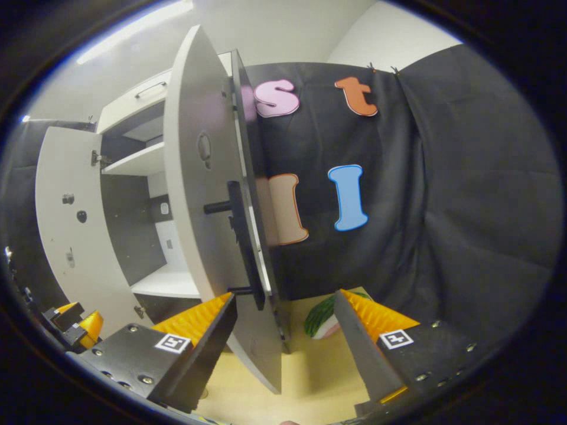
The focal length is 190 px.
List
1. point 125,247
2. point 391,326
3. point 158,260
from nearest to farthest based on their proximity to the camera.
point 391,326
point 125,247
point 158,260

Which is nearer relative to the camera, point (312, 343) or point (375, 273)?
point (312, 343)

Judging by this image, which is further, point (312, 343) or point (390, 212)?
point (390, 212)

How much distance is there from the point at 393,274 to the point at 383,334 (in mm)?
819

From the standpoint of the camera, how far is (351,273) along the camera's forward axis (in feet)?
2.372

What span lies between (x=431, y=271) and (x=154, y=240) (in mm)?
1261

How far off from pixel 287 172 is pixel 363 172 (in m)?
0.297

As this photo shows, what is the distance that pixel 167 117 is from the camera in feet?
0.353

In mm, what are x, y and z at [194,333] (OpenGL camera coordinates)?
(-50, -78, -76)

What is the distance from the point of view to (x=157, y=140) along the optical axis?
0.620m

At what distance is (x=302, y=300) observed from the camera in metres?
0.781

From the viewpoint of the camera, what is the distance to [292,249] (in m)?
0.733

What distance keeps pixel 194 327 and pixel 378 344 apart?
4.07 inches

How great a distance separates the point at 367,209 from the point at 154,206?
0.867 m

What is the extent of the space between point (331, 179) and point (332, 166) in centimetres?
5.7

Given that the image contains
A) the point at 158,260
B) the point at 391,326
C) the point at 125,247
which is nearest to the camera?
the point at 391,326

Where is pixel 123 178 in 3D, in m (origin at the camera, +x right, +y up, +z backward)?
(-0.593, 0.149, -0.499)

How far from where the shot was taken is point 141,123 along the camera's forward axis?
444 mm

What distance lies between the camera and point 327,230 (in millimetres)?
711

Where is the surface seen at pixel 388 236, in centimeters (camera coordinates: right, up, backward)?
(43.8, -11.0, -68.9)

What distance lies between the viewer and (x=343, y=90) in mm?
633

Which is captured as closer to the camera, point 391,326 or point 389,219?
point 391,326

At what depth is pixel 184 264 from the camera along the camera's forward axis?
644mm
